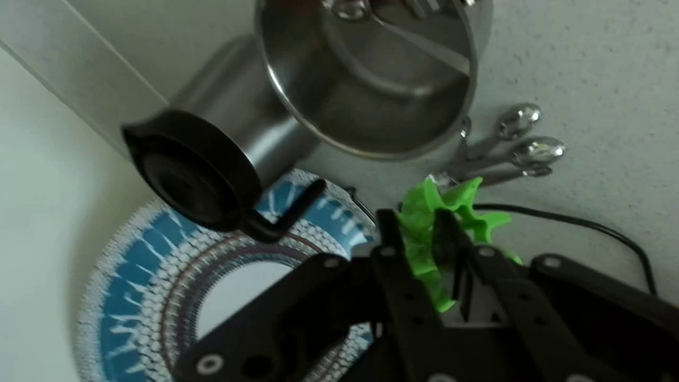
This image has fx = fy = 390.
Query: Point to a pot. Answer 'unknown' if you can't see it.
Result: (371, 127)
